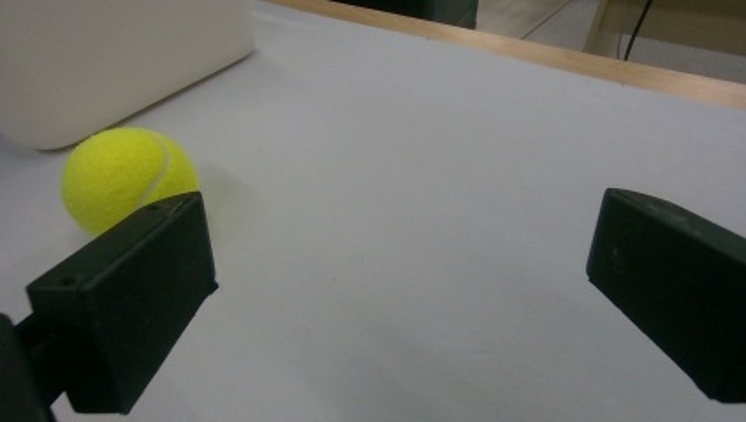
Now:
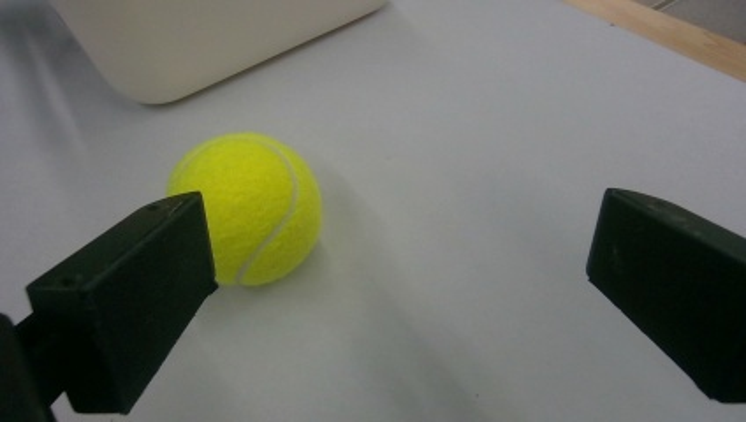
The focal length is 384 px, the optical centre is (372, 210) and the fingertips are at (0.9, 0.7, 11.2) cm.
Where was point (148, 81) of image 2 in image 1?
[48, 124]
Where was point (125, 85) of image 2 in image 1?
[23, 133]
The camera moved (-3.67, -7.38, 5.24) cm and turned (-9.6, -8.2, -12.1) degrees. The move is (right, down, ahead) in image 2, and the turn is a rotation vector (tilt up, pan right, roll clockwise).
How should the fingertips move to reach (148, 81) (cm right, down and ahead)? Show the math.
Match in image 1: (48, 124)
Lens distortion: small
Corrected for the turn = (48, 124) rotated by (9.6, 8.2, 12.1) degrees = (145, 6)
Shift in y = 6 - 81 = -75 px
Pixels from centre = 6 - 210 = -204 px
Depth = (focal length · move down - pixels from centre · move ahead) / shift = (384 · (-7.38) - (-204) · 5.24) / (-75) = (-2833.92 - (-1068.96)) / (-75) = -1764.96 / (-75) = 23.5 cm
Right of the camera = (x - centre x) · depth / focal length = (148 - 372) · 23.5 / 384 = -13.7 cm
Down from the camera = (y - centre y) · depth / focal length = (81 - 210) · 23.5 / 384 = -7.9 cm
Offset = (right, down, depth) - fingertips = (-13.7, -7.9, 23.5) - (0.9, 0.7, 11.2) = (-14.6, -8.6, 12.3) cm
Between the fingers? no
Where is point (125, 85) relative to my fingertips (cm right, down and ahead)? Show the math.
Match in image 1: (23, 133)
Lens distortion: small
Corrected for the turn = (23, 133) rotated by (9.6, 8.2, 12.1) degrees = (123, 12)
Shift in y = 12 - 85 = -73 px
Pixels from centre = 12 - 210 = -198 px
Depth = (focal length · move down - pixels from centre · move ahead) / shift = (384 · (-7.38) - (-198) · 5.24) / (-73) = (-2833.92 - (-1037.52)) / (-73) = -1796.4 / (-73) = 24.6 cm
Right of the camera ≈ -16.0 cm
Down from the camera ≈ -8.1 cm
Offset = (right, down, depth) - fingertips = (-16.0, -8.1, 24.6) - (0.9, 0.7, 11.2) = (-16.9, -8.8, 13.4) cm
Between the fingers? no
